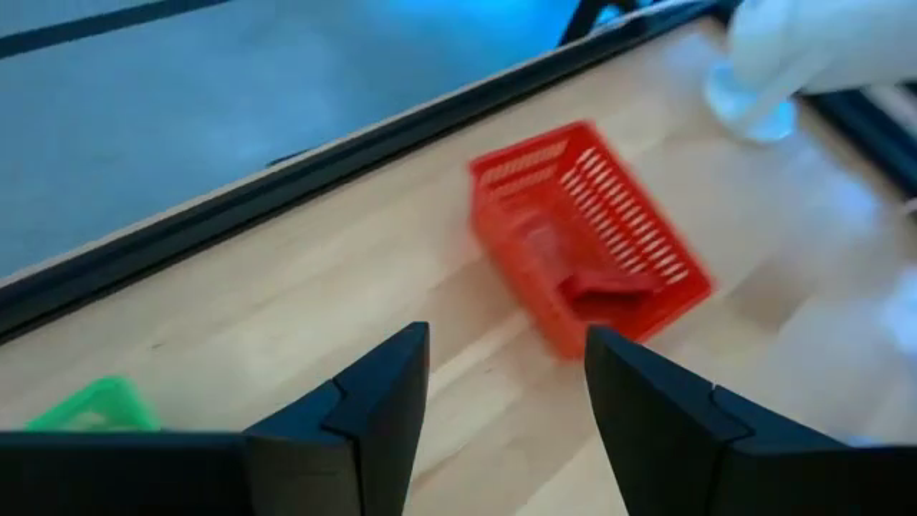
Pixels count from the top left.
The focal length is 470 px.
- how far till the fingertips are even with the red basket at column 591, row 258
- 24.2 centimeters
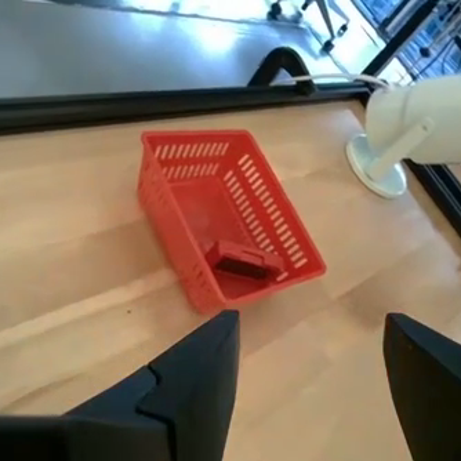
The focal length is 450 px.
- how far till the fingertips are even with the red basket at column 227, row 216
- 31.3 centimeters
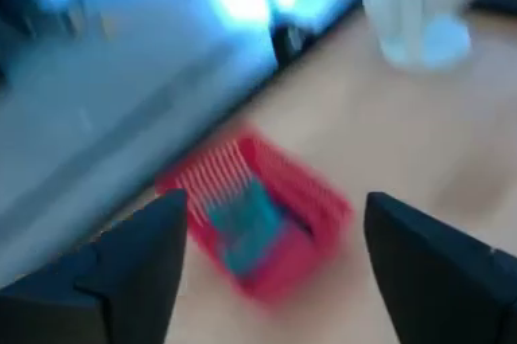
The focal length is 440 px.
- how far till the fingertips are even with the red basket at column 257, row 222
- 23.6 centimeters
